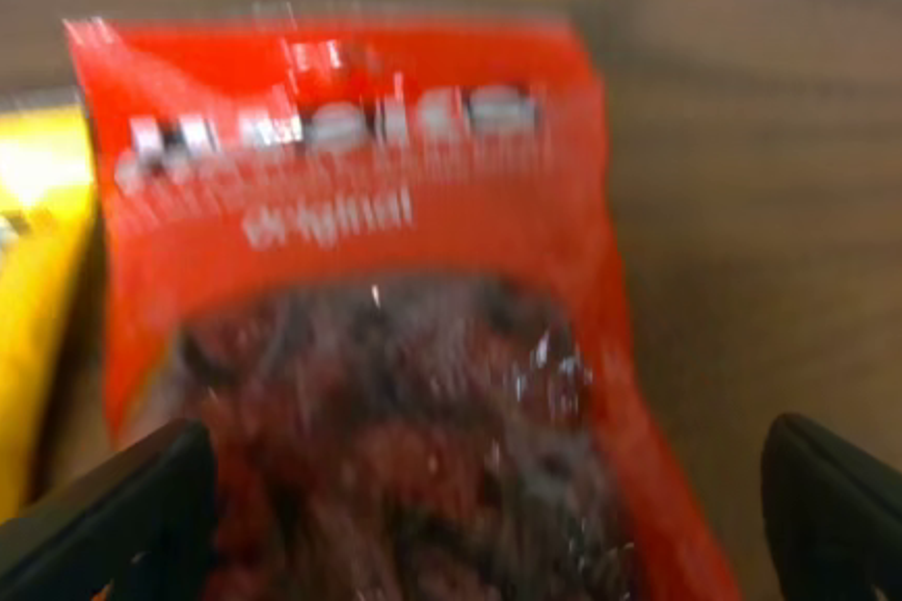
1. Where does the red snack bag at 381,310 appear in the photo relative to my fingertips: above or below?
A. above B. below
A
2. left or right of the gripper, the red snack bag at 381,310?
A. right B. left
B
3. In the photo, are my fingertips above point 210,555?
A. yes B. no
A
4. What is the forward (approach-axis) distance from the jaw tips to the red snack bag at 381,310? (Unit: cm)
2.6 centimeters
